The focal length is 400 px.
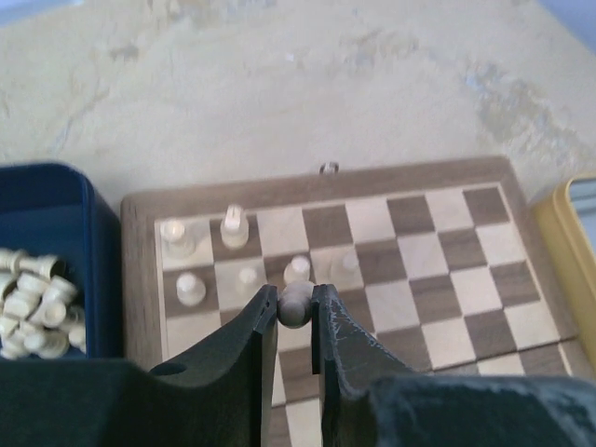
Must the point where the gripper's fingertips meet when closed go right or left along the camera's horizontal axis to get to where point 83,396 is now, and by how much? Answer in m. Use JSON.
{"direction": "left", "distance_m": 0.019}

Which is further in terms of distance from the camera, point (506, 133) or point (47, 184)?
point (506, 133)

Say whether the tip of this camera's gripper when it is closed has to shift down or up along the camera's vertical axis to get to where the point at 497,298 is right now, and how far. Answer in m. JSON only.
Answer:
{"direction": "down", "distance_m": 0.024}

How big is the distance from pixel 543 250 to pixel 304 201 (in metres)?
0.18

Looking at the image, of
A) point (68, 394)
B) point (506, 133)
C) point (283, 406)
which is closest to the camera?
point (68, 394)

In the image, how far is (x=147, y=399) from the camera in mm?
40

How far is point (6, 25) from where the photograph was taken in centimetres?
33.5

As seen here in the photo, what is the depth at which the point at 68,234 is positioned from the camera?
0.895 feet

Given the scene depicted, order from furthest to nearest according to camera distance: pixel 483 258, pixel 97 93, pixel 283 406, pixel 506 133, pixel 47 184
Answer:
1. pixel 506 133
2. pixel 97 93
3. pixel 483 258
4. pixel 47 184
5. pixel 283 406

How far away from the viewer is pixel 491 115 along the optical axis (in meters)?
0.36

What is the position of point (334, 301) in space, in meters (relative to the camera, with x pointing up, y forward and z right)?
(-0.024, 0.124, 0.012)

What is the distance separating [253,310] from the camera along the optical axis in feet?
0.37

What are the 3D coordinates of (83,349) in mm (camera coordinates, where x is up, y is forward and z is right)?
(-74, 241, -126)

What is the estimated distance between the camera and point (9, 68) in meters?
0.32

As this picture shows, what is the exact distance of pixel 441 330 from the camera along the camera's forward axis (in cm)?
25.0

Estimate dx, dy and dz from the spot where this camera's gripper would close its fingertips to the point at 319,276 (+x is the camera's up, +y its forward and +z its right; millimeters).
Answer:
(-7, 108, 13)

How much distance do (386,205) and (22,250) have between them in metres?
0.24

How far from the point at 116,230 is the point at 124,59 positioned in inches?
6.39

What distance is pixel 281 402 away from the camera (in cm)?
22.6

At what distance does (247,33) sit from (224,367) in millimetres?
348

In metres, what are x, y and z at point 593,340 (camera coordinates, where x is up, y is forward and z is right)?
(-0.077, 0.250, 0.196)

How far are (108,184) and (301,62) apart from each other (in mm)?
189

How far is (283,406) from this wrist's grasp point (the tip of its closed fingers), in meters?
0.11

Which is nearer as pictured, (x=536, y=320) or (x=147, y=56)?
(x=536, y=320)

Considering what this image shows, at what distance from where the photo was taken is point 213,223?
0.26m

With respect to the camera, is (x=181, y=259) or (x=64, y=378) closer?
(x=64, y=378)

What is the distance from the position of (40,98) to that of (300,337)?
0.869ft
